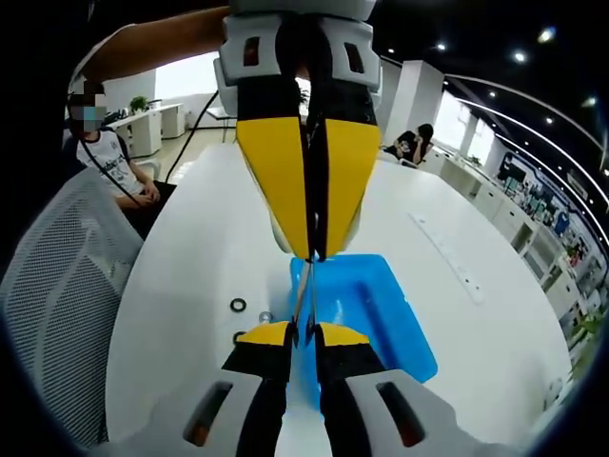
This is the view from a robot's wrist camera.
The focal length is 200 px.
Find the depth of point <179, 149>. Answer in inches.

Around 104.4 inches.

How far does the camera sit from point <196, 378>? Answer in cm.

Around 13.5 centimeters.

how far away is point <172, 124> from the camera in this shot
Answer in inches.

Estimated at 113.3 inches.

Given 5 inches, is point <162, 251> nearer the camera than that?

No.

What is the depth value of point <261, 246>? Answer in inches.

Looks like 11.7 inches.

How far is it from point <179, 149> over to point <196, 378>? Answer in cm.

About 356.2 centimeters, straight-line.

